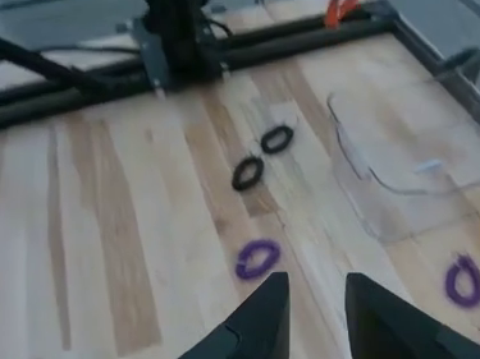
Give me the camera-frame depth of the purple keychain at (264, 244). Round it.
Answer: 0.48 m
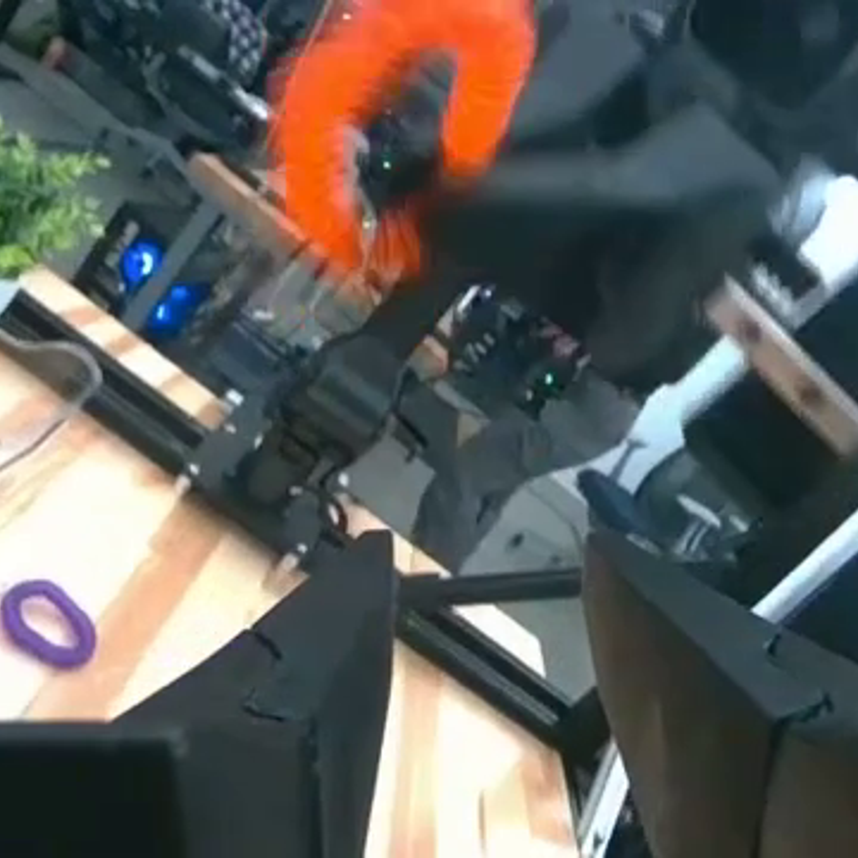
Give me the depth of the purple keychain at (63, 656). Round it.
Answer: 0.42 m
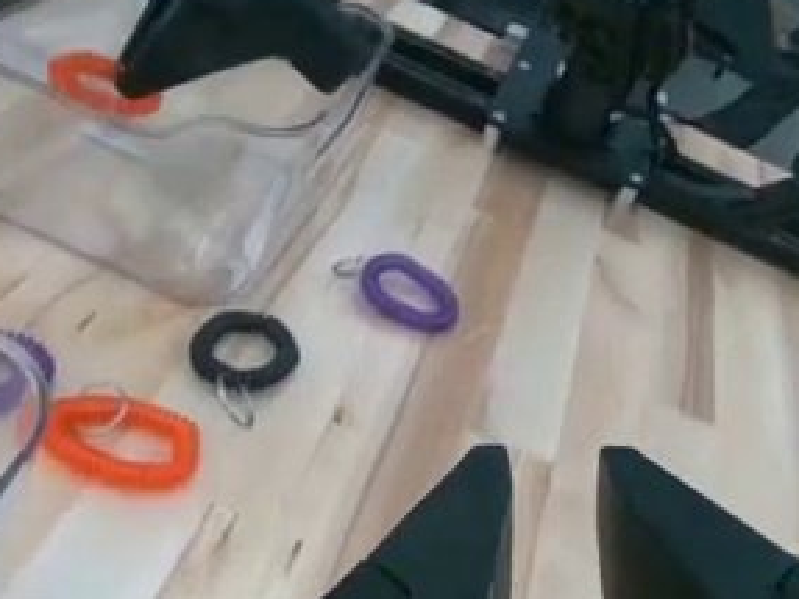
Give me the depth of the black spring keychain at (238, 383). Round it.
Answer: 0.41 m
